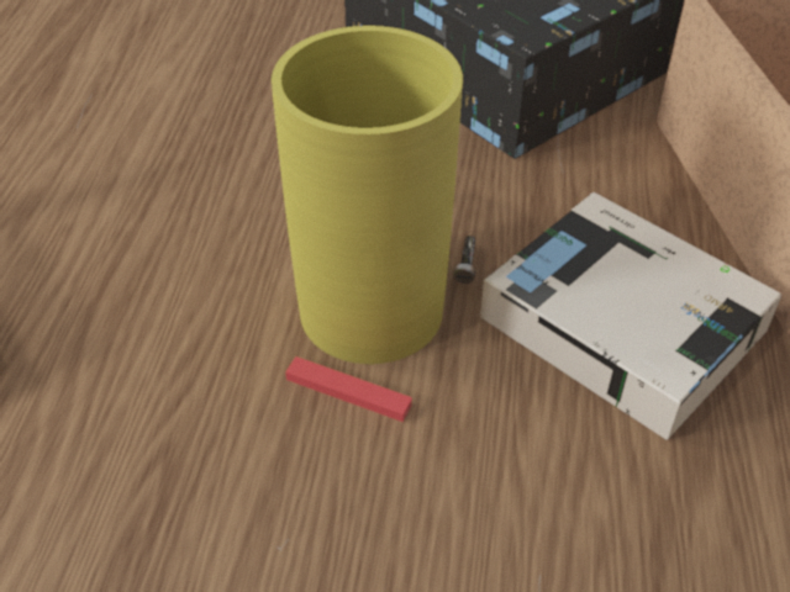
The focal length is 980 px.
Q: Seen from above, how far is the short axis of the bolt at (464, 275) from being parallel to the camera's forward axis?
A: 80 deg
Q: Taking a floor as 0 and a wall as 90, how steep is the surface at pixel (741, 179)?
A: 90 deg
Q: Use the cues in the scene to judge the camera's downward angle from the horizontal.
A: 46 deg
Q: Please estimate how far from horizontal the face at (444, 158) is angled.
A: 89 deg
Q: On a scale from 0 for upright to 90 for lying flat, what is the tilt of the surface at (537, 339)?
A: 0 deg
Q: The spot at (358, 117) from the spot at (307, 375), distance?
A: 12.4 cm
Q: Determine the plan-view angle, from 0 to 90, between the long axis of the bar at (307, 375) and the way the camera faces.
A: 66 deg
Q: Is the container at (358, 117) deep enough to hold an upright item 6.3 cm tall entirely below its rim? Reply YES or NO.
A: YES
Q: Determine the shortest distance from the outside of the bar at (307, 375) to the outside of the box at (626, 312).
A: 6.5 cm
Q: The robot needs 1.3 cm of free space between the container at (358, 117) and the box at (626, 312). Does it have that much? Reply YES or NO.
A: YES
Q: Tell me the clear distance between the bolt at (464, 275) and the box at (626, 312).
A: 1.7 cm
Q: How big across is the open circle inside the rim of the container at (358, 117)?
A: 7.0 cm
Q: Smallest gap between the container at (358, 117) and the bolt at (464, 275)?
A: 1.0 cm
